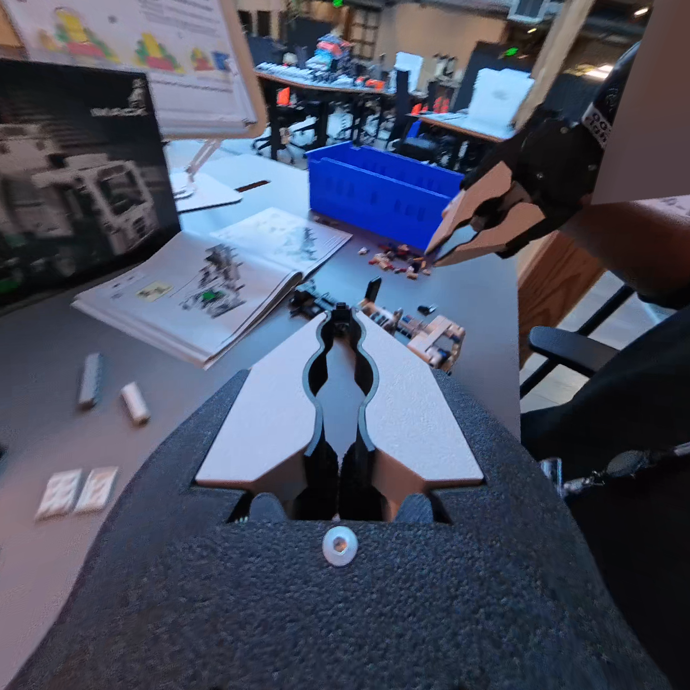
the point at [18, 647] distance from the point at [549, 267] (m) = 1.066
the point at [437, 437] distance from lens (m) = 0.074
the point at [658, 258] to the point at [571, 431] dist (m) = 0.223
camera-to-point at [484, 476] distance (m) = 0.065
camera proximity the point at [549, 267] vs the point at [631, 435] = point at [631, 435]
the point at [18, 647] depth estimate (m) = 0.145
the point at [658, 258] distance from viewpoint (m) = 0.325
